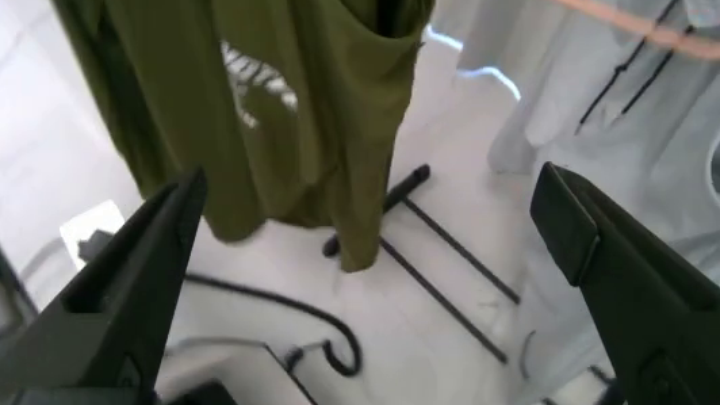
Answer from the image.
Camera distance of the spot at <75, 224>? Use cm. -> 118.1 cm from the camera.
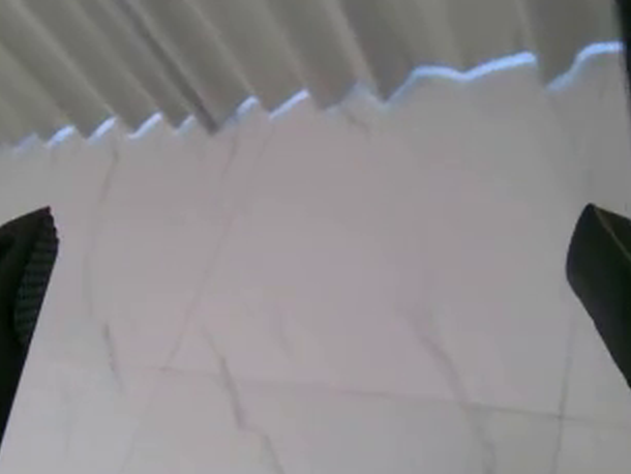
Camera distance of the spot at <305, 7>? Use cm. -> 155.0 cm from the camera.
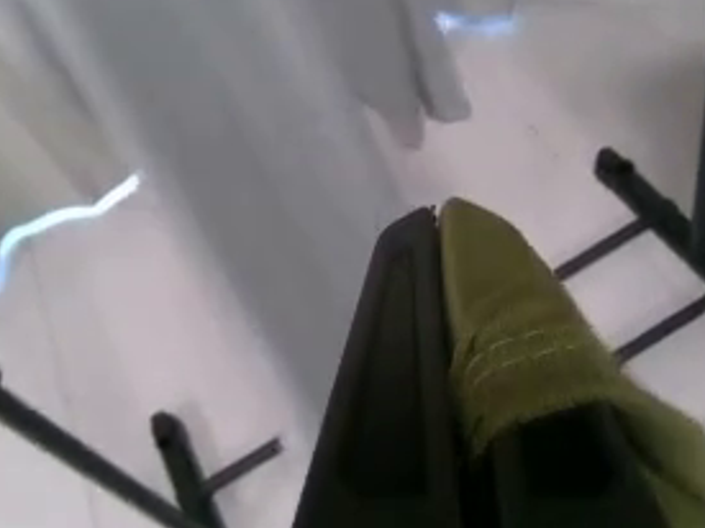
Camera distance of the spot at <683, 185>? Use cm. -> 114.2 cm from the camera.
